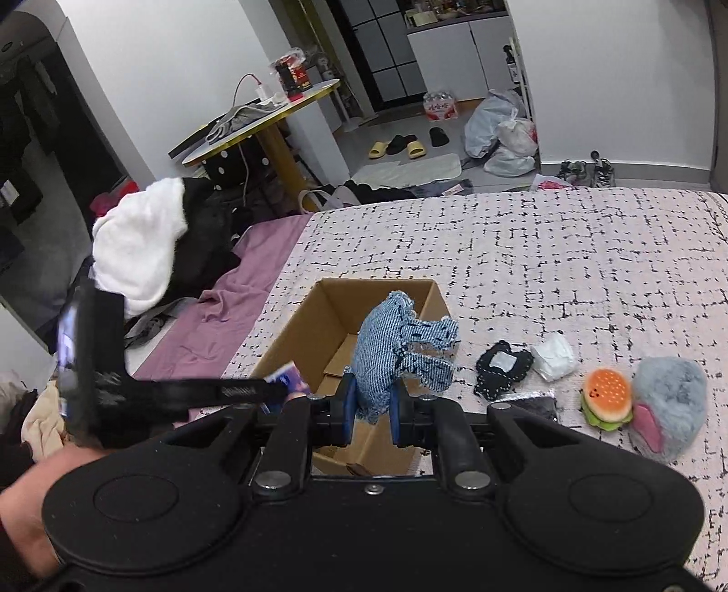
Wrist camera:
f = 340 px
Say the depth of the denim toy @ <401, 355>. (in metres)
0.130 m
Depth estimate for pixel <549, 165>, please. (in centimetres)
128.0 cm
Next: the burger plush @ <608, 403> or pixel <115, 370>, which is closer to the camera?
pixel <115, 370>
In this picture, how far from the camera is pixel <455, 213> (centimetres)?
57.8 cm
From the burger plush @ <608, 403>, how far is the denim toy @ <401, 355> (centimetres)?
23.5 cm
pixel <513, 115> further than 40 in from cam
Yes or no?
yes
